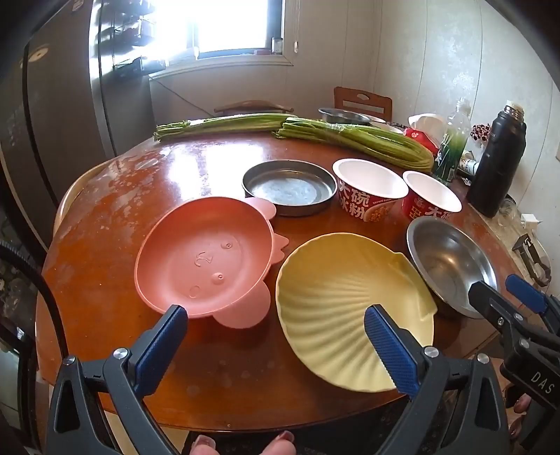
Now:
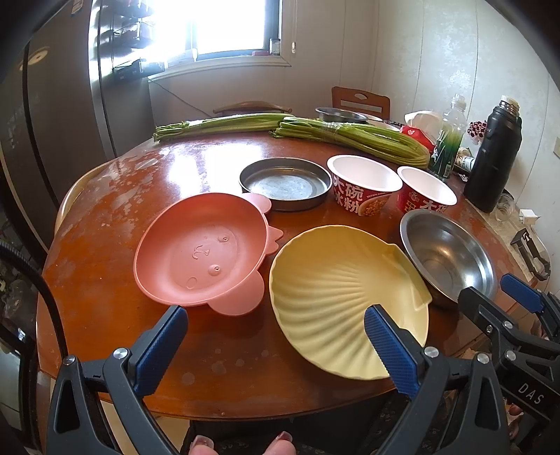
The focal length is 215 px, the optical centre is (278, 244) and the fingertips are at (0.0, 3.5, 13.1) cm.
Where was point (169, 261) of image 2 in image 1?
[171, 268]
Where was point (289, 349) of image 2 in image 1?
[296, 362]
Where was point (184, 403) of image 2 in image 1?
[190, 415]
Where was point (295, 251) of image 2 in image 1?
[302, 260]
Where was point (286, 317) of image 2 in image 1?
[292, 329]
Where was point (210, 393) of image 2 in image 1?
[216, 405]
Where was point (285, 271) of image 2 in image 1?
[292, 281]
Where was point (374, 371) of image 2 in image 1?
[380, 382]
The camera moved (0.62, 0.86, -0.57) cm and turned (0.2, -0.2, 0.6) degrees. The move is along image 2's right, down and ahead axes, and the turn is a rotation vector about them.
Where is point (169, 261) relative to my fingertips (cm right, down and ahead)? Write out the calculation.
Same point in image 1: (171, 268)
Lens distortion: small
Corrected for the turn = (171, 268) rotated by (-0.2, 0.2, -0.6) degrees = (172, 270)
Shift in y = 270 − 261 = 9 px, too small to triangulate
Estimated depth ≈ 20.4 cm
Right of the camera ≈ -11.3 cm
Down from the camera ≈ 1.7 cm
Offset = (right, down, depth) − fingertips = (-11.3, 1.7, 20.4) − (0.0, 3.5, 13.1) = (-11.3, -1.8, 7.3) cm
If I closed now, would that point be between the fingertips? no
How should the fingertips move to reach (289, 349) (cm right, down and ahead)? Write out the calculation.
Same point in image 1: (296, 362)
Lens distortion: too large to triangulate
Estimated depth ≈ 15.5 cm
Right of the camera ≈ 0.9 cm
Down from the camera ≈ 8.2 cm
Offset = (right, down, depth) − fingertips = (0.9, 8.2, 15.5) − (0.0, 3.5, 13.1) = (0.9, 4.7, 2.4) cm
If I closed now, would that point be between the fingertips? no
